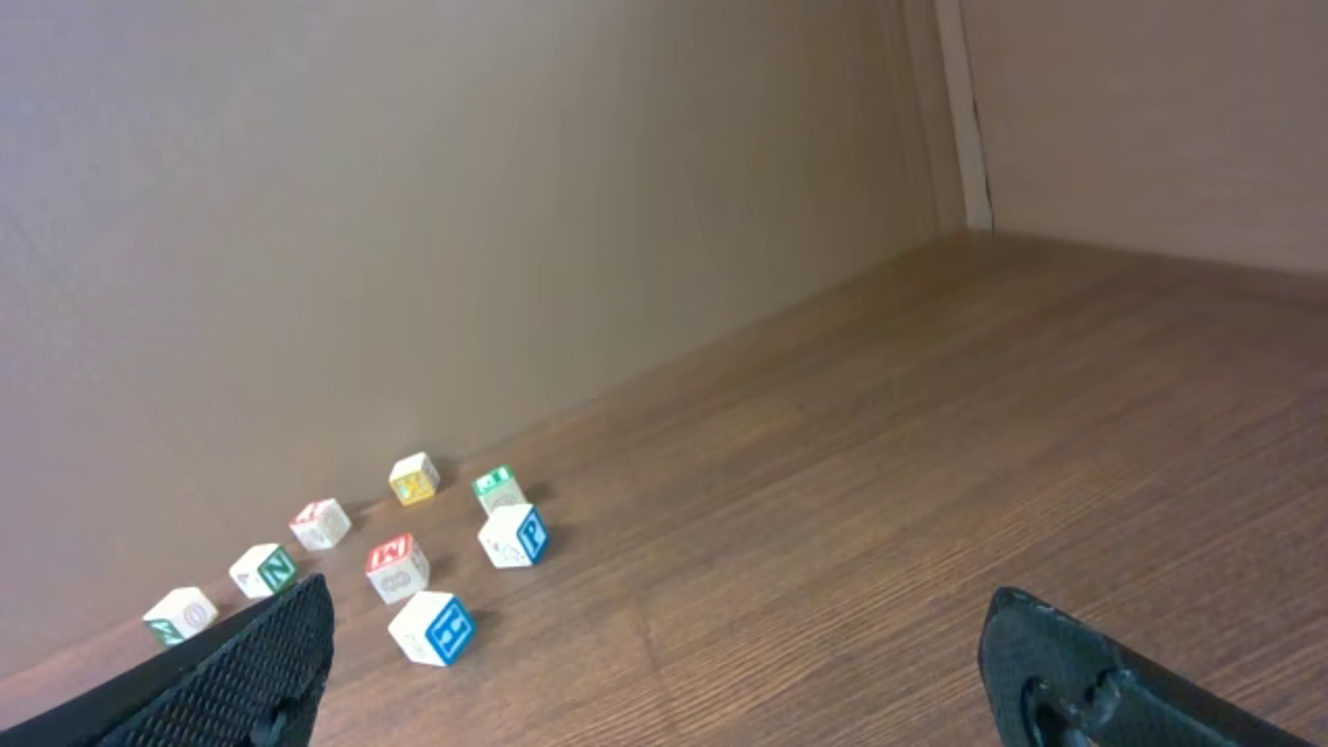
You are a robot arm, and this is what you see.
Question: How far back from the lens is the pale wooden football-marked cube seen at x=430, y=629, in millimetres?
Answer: The depth is 384mm.

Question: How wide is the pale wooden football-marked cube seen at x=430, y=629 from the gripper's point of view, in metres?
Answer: Approximately 0.043m.

